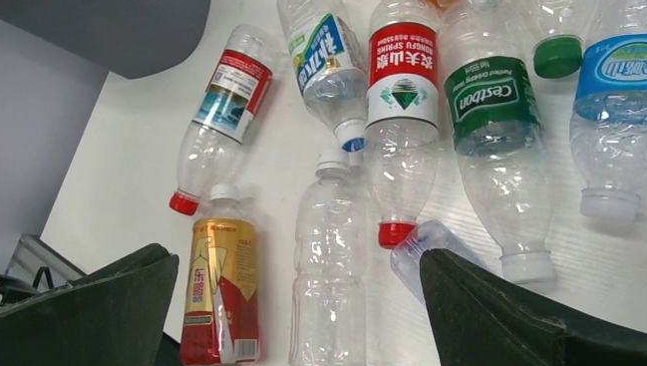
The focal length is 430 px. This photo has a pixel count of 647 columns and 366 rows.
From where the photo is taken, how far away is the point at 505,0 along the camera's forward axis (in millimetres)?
367

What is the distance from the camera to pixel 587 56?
0.312 m

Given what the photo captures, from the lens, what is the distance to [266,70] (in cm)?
49.0

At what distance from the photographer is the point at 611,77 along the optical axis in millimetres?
289

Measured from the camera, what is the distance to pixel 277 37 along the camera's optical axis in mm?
541

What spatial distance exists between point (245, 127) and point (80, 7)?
25.1 centimetres

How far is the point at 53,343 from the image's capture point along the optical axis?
2.94 inches

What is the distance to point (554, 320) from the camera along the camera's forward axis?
0.082m

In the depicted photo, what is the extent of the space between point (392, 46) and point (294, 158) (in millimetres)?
162

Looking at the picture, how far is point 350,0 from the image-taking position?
498 millimetres

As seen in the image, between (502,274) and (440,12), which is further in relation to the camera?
(440,12)

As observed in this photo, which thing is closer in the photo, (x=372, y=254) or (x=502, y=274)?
(x=502, y=274)

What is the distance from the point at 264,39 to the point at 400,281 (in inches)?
12.07

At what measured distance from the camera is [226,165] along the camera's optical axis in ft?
1.634

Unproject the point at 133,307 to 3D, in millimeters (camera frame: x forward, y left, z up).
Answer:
(110, 50, -33)

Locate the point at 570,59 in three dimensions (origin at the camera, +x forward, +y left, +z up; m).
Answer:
(0.325, -0.181, 0.090)

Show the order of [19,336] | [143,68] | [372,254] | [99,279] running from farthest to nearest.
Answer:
[143,68]
[372,254]
[99,279]
[19,336]

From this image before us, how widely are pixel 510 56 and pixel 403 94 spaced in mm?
86

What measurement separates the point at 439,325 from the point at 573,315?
0.048 meters

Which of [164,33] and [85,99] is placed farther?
[85,99]

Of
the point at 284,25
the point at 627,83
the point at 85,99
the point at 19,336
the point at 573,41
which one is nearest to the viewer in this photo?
the point at 19,336

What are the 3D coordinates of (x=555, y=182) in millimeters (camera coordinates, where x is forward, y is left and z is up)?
(339, -179, 1)

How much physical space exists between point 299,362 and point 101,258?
403 millimetres
